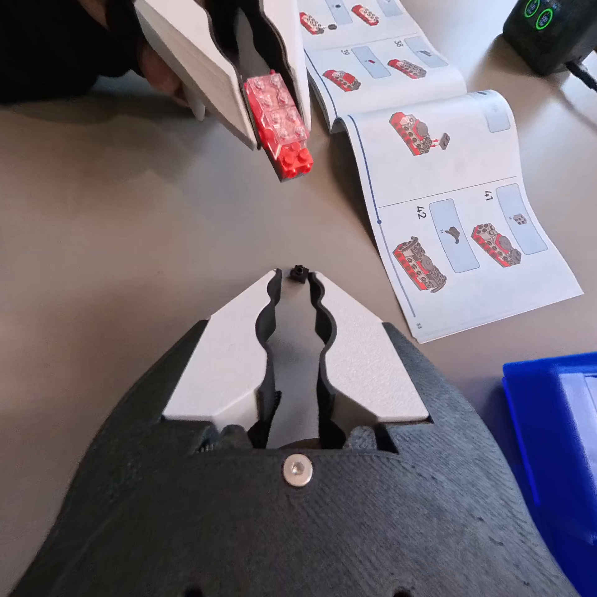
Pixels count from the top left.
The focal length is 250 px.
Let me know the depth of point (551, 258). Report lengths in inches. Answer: 7.1 in.
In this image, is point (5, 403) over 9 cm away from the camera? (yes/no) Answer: Yes.
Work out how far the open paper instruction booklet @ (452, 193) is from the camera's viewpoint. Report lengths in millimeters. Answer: 187 mm.
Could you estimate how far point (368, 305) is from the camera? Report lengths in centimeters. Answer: 16.9 cm.
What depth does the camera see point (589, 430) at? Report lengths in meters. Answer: 0.100 m.
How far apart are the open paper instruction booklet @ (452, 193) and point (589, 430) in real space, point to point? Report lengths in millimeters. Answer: 157 mm.
